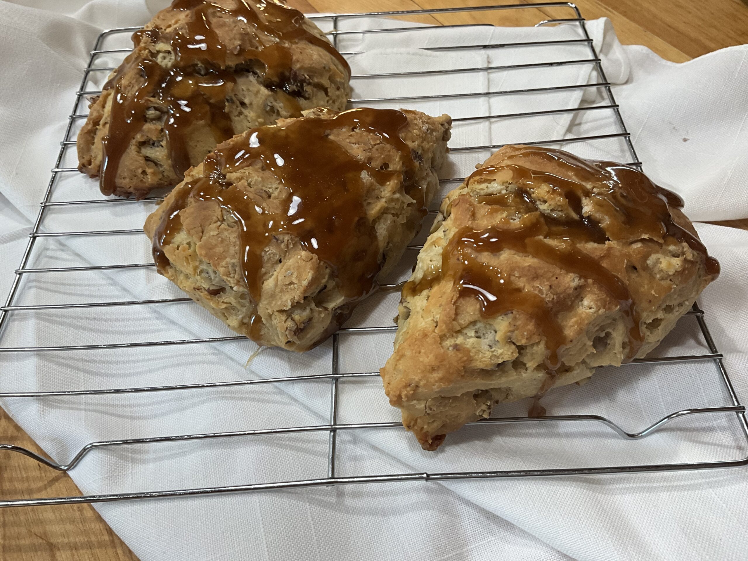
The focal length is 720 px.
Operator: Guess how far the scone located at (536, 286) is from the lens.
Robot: 8.2 inches
